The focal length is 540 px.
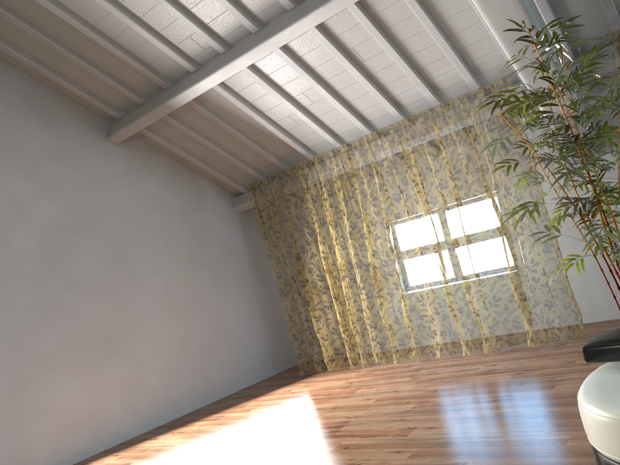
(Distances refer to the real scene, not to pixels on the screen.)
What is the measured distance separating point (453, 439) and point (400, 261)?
11.7 m

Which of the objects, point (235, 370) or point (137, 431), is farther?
point (235, 370)

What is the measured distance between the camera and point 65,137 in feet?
18.9

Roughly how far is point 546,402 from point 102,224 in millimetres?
4628

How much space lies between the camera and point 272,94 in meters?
5.62

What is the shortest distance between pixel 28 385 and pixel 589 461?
451 centimetres

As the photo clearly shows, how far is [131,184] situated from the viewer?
247 inches

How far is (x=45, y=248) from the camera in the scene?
5.28 m

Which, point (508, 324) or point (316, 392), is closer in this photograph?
point (316, 392)

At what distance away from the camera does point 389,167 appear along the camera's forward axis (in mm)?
14781

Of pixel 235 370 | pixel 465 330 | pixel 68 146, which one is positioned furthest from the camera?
pixel 465 330

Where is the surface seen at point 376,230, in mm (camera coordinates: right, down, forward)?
(1856, -59, 15034)

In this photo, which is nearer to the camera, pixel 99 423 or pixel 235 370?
pixel 99 423

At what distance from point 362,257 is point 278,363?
27.5 feet

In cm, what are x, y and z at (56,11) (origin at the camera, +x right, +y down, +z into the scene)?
(-225, -196, 476)

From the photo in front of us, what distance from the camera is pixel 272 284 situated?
7799mm

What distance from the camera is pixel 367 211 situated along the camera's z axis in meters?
15.4

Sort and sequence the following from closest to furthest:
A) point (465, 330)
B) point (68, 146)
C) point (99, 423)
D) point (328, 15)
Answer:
point (328, 15) → point (99, 423) → point (68, 146) → point (465, 330)

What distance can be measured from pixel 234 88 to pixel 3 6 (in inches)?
85.8

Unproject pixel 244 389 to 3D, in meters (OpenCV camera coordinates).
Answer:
(-0.82, 1.98, 6.77)

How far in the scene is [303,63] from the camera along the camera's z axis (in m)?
5.29

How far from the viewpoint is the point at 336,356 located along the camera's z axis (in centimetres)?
1631

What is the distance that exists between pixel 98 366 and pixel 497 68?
16.2 ft
